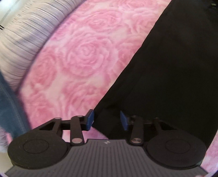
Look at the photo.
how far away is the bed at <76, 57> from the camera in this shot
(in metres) Maybe 0.209 m.
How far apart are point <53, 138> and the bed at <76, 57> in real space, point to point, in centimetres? Around 18.8 cm, point to point.
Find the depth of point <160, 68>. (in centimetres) That's 15.4 cm.
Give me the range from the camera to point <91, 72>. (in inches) It's about 7.5 in away.
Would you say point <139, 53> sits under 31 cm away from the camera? Yes.
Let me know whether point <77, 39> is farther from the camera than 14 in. No.
